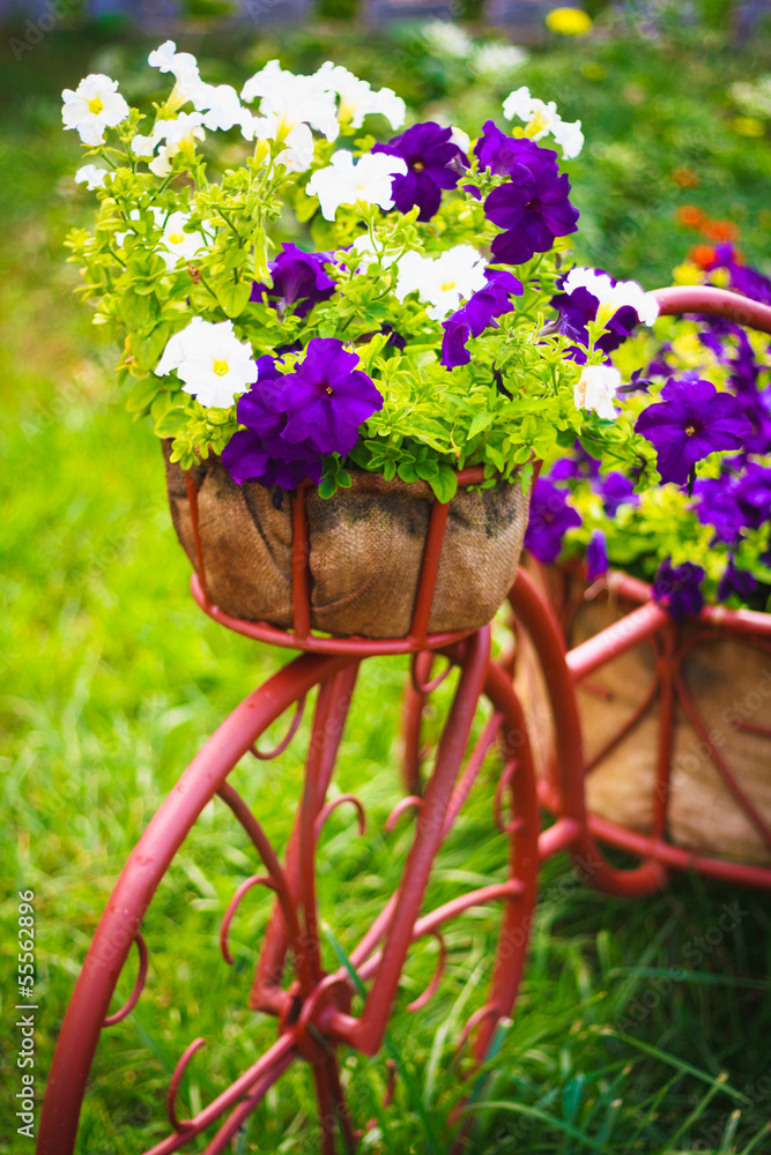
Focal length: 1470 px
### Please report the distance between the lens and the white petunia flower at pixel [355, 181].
91.8 cm

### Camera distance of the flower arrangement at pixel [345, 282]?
95.7 cm

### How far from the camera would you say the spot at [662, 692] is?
142.9 cm

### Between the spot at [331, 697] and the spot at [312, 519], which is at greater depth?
the spot at [331, 697]

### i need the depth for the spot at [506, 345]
93.5 cm

